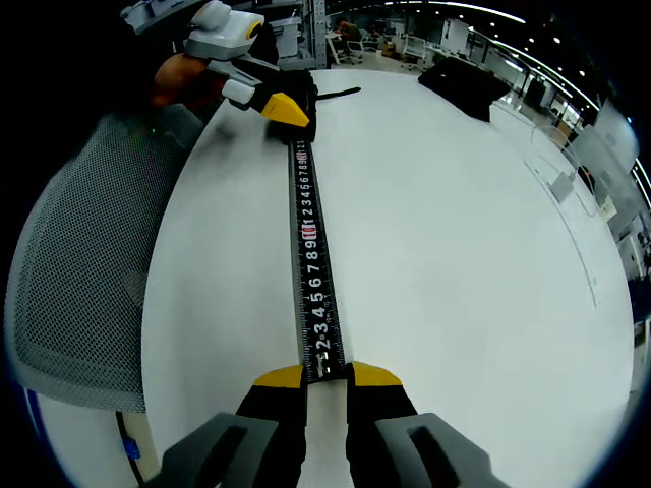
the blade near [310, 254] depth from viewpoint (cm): 14.3
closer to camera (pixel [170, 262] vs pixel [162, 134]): pixel [170, 262]
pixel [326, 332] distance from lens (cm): 11.4
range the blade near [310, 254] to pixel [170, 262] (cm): 13.4
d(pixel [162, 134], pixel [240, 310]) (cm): 29.9
